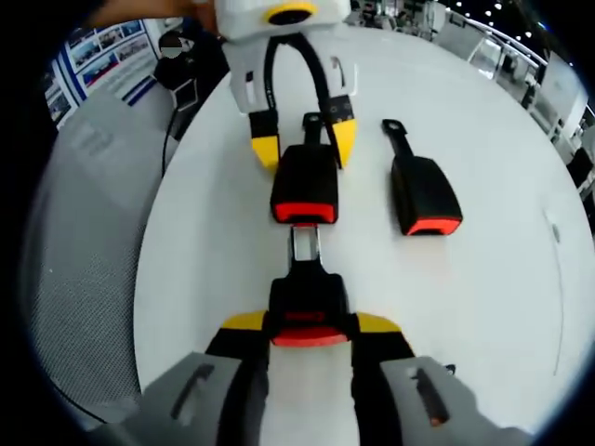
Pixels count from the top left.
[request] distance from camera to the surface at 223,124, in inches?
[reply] approximately 9.7 in
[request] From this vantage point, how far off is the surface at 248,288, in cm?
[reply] approximately 14.3 cm
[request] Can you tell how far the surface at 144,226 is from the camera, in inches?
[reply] approximately 7.9 in
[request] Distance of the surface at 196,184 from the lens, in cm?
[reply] approximately 19.8 cm
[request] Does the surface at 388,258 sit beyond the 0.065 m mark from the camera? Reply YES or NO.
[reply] YES
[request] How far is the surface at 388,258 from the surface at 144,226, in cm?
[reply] approximately 29.0 cm
